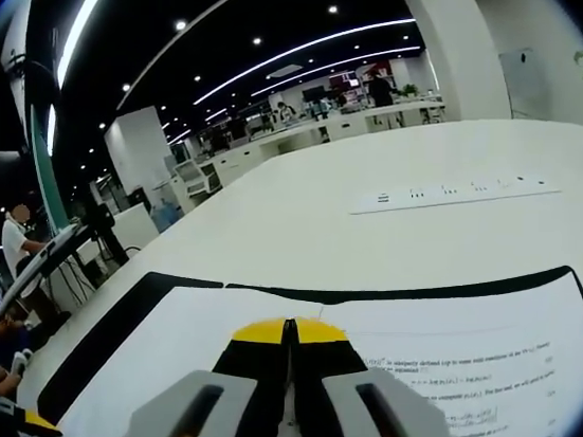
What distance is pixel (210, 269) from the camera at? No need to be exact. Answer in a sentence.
Pixel (210, 269) appears at a camera distance of 9 in.

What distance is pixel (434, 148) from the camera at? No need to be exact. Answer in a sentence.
Pixel (434, 148) appears at a camera distance of 14 in.

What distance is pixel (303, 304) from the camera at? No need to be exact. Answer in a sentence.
Pixel (303, 304) appears at a camera distance of 5 in.

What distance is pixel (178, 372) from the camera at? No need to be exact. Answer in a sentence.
Pixel (178, 372) appears at a camera distance of 4 in.

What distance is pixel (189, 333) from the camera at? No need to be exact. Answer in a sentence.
Pixel (189, 333) appears at a camera distance of 6 in.

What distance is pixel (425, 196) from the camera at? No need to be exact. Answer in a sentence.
Pixel (425, 196) appears at a camera distance of 9 in.

